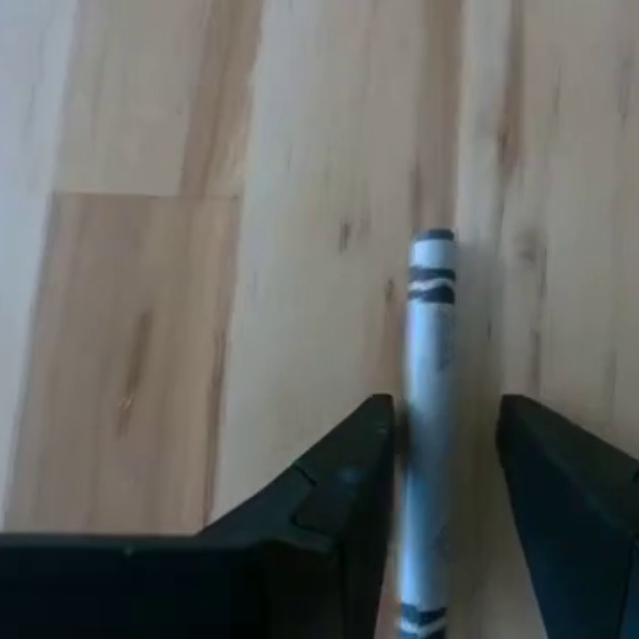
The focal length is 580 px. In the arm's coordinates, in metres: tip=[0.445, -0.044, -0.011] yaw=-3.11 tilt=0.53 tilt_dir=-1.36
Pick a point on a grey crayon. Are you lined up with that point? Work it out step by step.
Grey crayon: at (432, 357)
Where the gripper would land: (458, 424)
Offset right in the image ≈ -0.005 m
Offset up in the image ≈ 0.012 m
Image right, in the arm's axes = (cos(yaw), sin(yaw)) = (cos(-3.11), sin(-3.11)) = (-1.000, -0.032)
Image up, in the arm's axes = (-sin(yaw), cos(yaw)) = (0.032, -1.000)
Move = offset right * image right + offset up * image up = -0.005 * (-1.000, -0.032) + 0.012 * (0.032, -1.000) = (0.005, -0.012) m
Goal = tip + move = (0.445, -0.044) + (0.005, -0.012) = (0.450, -0.056) m
Length of the move = sqrt(0.005^2 + (-0.012)^2) = 0.013 m
Lined up (within 0.02 m)? 0.013 < 0.02, so yes
